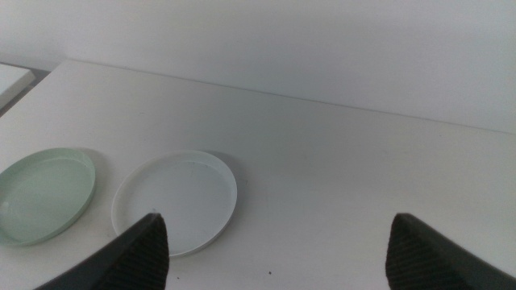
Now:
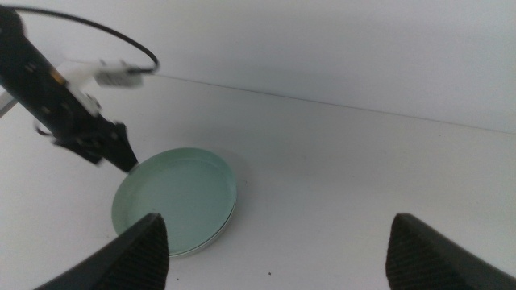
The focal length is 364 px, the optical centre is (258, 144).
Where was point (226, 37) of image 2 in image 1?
[227, 36]
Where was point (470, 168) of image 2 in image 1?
[470, 168]
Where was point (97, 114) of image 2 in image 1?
moved
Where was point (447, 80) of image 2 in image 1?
[447, 81]
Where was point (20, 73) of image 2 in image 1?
moved
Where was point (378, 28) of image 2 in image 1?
[379, 28]
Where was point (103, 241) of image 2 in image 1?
[103, 240]
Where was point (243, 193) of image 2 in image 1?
[243, 193]
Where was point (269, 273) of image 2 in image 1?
[270, 272]
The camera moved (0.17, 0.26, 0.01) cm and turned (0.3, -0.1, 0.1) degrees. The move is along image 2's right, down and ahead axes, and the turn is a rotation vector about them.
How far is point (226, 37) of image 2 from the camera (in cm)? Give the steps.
Match in image 1: (227, 36)
Lens distortion: small
Without the rotation = (227, 36) rotated by (-0.3, 0.1, -0.1) degrees = (228, 38)
Parallax in x = 228 - 226 = 2 px, too small to triangulate
Depth by eye ≈ 65.9 cm
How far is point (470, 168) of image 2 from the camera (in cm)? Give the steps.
Match in image 1: (470, 168)
Lens distortion: small
Without the rotation = (470, 168) rotated by (-0.3, 0.1, -0.1) degrees = (471, 170)
Parallax in y = 170 - 168 = 2 px, too small to triangulate
Depth by eye ≈ 57.2 cm
